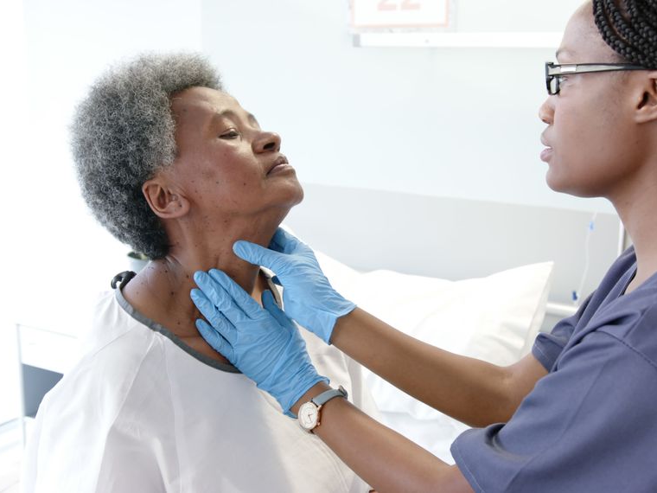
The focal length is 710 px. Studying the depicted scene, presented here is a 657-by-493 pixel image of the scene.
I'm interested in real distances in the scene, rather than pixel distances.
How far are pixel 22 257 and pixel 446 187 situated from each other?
5.07 ft

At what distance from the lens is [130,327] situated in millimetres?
1150

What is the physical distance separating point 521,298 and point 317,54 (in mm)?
1004

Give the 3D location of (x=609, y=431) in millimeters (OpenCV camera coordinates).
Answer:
(309, 204, 771)

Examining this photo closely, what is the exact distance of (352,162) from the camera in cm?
228

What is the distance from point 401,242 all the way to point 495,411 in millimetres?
1071

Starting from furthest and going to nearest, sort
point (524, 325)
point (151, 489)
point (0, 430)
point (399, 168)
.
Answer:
point (0, 430), point (399, 168), point (524, 325), point (151, 489)

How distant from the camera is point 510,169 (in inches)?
79.5

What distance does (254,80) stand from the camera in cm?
240

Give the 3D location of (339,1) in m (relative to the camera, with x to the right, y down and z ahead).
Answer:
(0.03, -0.75, 2.17)

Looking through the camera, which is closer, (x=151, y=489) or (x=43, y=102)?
(x=151, y=489)

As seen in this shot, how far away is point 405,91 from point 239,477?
1345mm

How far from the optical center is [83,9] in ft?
8.04

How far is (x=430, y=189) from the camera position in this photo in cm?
216

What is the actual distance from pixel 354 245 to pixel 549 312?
2.19ft

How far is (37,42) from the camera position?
94.4 inches

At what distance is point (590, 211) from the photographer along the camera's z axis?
1.94m

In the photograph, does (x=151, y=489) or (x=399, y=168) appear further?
(x=399, y=168)

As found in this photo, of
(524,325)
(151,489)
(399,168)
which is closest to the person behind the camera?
(151,489)

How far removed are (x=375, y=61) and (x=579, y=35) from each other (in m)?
1.26

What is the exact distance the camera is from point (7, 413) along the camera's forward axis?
267cm

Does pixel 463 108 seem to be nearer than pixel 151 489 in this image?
No

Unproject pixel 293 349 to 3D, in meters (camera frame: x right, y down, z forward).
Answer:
(-0.06, 0.17, 1.15)
